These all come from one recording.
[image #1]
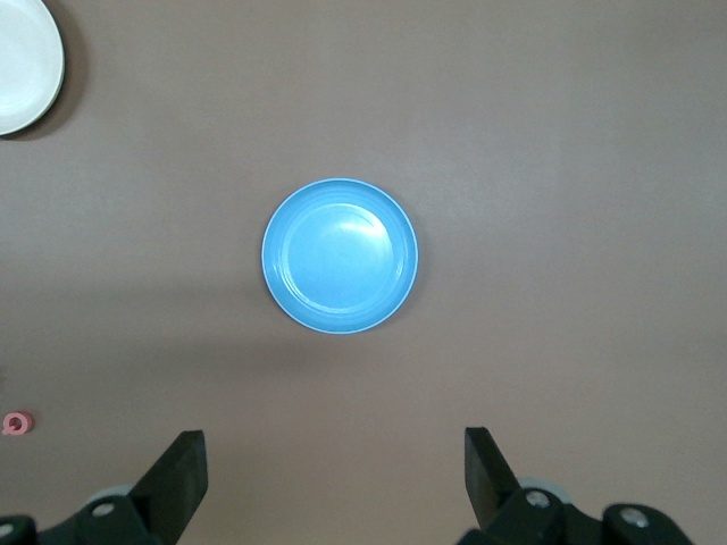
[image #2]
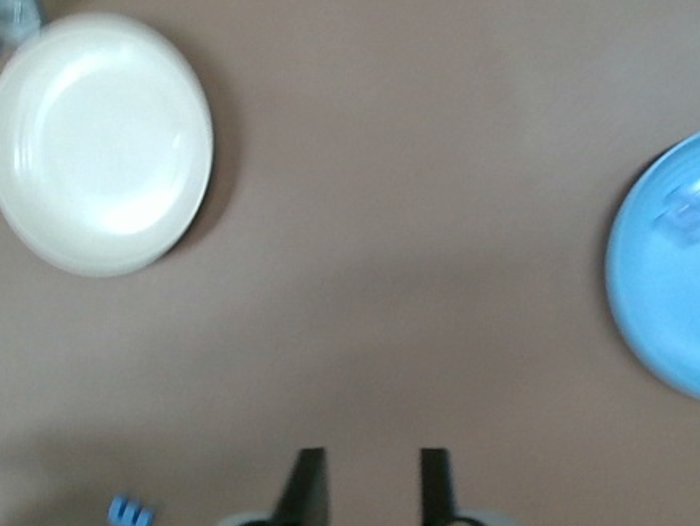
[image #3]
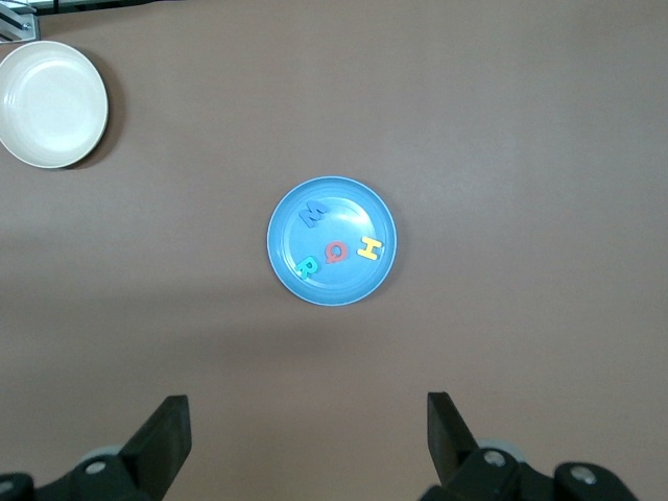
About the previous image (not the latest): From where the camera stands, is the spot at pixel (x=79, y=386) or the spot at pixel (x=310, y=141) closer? That would be the spot at pixel (x=310, y=141).
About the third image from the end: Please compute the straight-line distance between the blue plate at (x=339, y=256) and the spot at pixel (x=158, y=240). About 9.4 in, straight-line.
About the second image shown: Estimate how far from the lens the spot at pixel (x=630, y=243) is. It's 16.7 in away.
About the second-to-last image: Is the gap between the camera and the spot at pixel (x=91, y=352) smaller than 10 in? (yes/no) no
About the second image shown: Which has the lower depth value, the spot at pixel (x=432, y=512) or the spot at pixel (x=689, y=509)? The spot at pixel (x=432, y=512) sits closer.
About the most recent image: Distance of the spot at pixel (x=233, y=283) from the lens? That's 25.9 in.
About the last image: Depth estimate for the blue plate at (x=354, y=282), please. Roughly 24.9 in.
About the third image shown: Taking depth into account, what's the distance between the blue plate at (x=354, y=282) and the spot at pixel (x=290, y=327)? Roughly 5.1 in.
